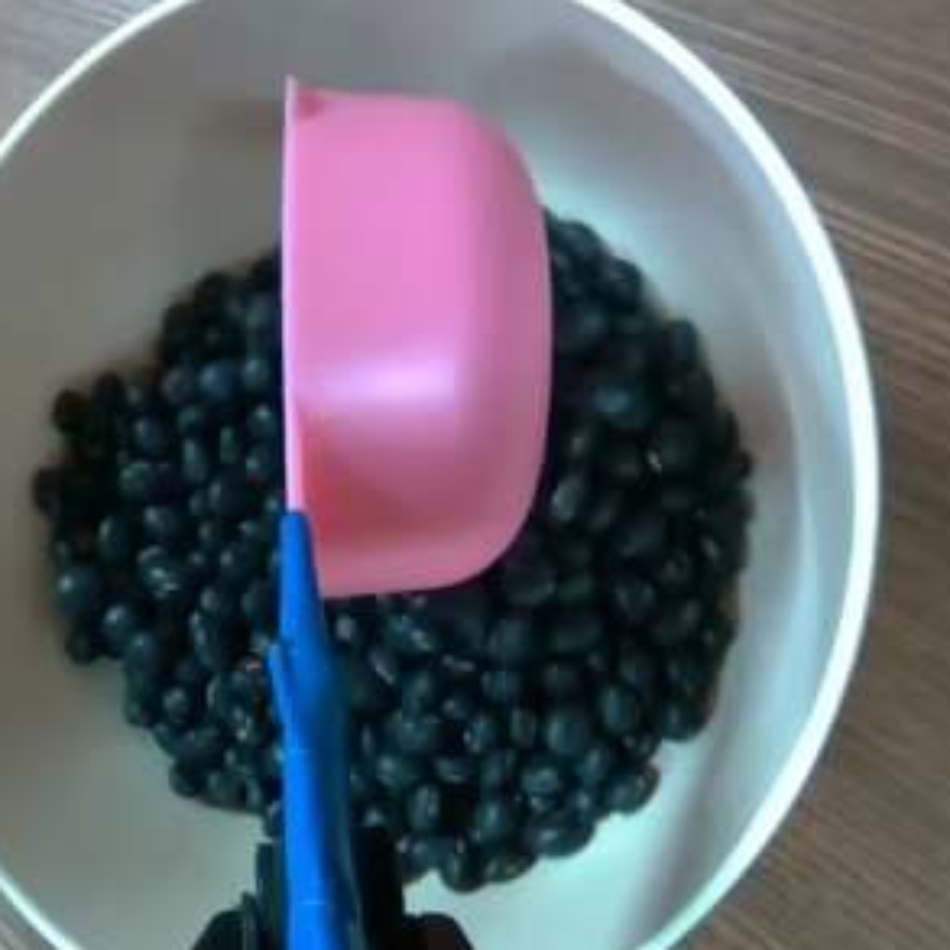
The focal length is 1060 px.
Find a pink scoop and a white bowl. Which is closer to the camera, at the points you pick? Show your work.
Pink scoop: at (419, 273), depth ≈ 12.9 cm
White bowl: at (124, 192), depth ≈ 20.1 cm
Comparison: 12.9 < 20.1
Closer: pink scoop
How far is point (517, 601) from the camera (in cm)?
18.9
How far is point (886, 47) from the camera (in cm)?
21.3
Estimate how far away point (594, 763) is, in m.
0.18
